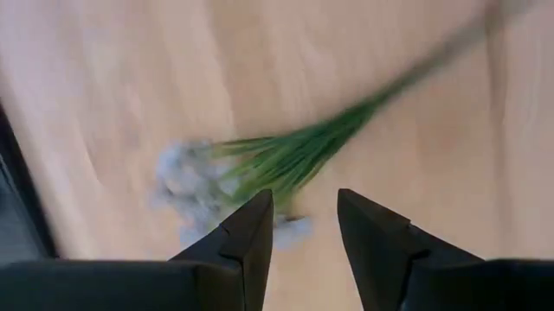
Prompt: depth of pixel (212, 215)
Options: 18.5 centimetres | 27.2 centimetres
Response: 27.2 centimetres

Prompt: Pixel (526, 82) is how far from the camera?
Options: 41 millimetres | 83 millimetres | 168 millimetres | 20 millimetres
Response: 168 millimetres

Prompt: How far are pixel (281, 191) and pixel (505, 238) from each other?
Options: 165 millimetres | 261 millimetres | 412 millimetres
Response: 165 millimetres

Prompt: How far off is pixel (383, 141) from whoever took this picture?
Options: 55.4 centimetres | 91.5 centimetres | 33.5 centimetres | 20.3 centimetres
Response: 20.3 centimetres

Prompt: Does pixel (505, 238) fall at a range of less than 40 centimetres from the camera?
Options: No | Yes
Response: Yes

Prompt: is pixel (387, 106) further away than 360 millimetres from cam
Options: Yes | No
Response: No

